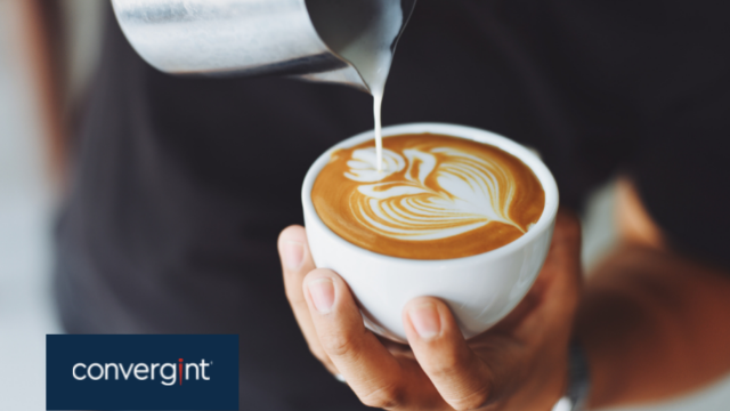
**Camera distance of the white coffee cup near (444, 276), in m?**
The depth is 0.266 m.

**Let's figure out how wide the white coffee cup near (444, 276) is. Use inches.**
Looks like 3.7 in.

